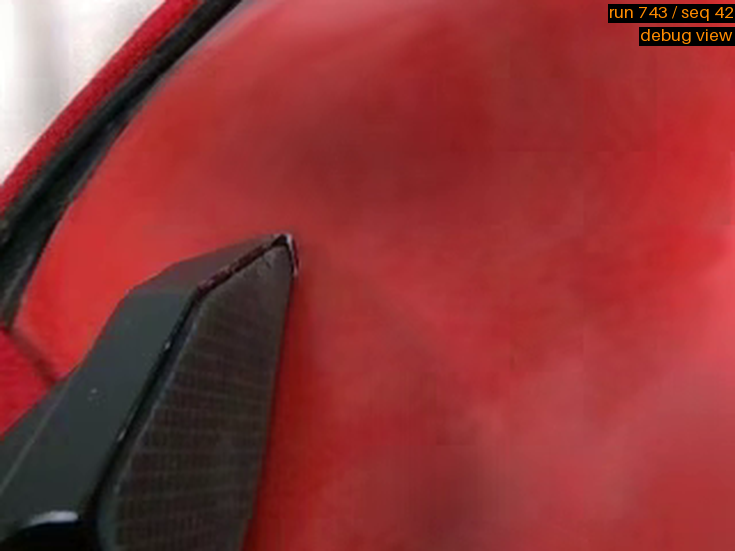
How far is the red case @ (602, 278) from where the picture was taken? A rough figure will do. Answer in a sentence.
I'd estimate 10 cm.
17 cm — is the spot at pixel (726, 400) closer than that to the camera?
Yes.
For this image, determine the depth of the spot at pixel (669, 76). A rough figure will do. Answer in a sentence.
It's roughly 11 cm from the lens.
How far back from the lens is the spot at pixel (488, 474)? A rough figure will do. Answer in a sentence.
I'd estimate 9 cm.
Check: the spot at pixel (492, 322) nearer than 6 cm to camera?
No.
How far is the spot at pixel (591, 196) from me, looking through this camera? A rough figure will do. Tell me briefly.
Around 10 cm.
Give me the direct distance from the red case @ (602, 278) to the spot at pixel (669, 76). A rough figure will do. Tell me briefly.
Approximately 3 cm.
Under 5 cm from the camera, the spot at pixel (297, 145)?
No.
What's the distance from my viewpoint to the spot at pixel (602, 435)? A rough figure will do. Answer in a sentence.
The spot at pixel (602, 435) sits about 9 cm away.
